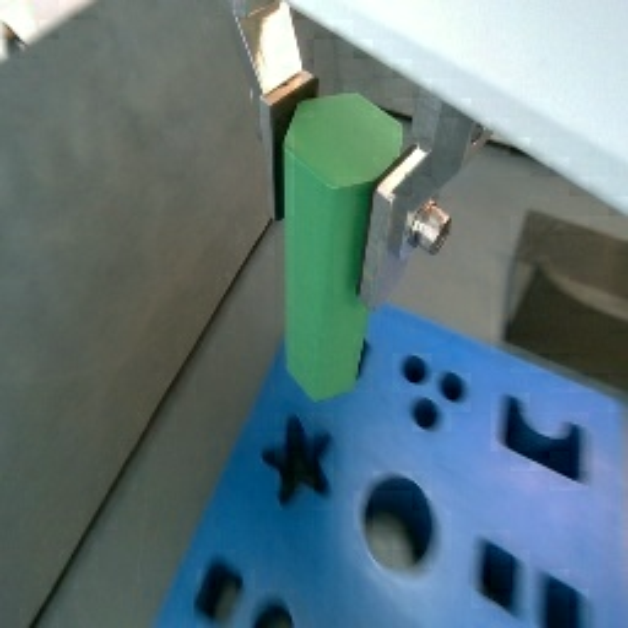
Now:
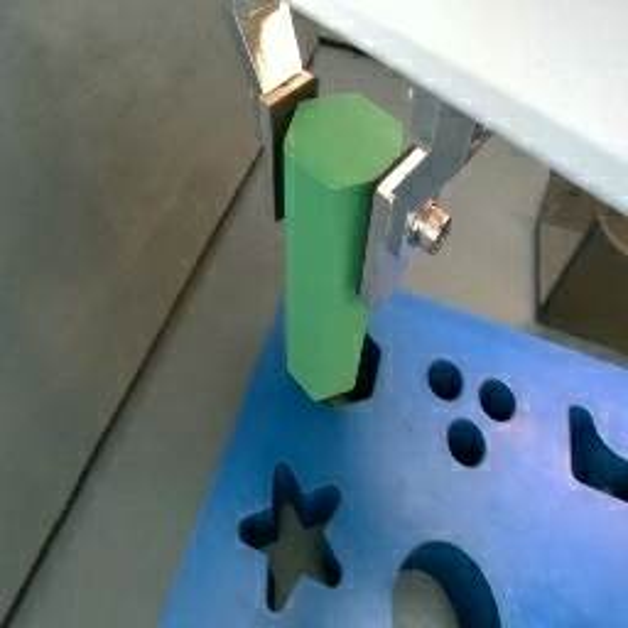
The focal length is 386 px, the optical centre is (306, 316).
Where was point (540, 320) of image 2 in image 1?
[506, 338]
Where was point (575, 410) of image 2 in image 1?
[510, 399]
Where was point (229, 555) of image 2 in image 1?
[254, 470]
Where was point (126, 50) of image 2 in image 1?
[193, 116]
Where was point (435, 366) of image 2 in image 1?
[409, 360]
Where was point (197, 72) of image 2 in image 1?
[243, 130]
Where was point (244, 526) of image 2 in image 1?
[266, 451]
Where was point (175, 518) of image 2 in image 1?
[215, 459]
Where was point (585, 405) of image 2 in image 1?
[515, 394]
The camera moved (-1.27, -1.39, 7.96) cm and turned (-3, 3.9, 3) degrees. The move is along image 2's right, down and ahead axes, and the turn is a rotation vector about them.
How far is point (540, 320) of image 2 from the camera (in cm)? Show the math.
Match in image 1: (506, 338)
Lens distortion: small
Corrected for the turn = (506, 338) rotated by (3, -3.9, -3) degrees = (474, 308)
Disparity in x = 474 − 540 = -66 px
Pixels from centre = 474 − 306 = 168 px
Depth = (focal length × move right − pixels from centre × move ahead) ÷ disparity = (386 × (-1.27) − 168 × 7.96) ÷ (-66) = (-490.22 − 1337.28) ÷ (-66) = -1827.5 ÷ (-66) = 27.7 cm
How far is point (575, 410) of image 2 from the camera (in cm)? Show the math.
Match in image 1: (510, 399)
Lens distortion: small, but non-square pixels can throw off triangulation
Estimated depth ≈ 19.3 cm
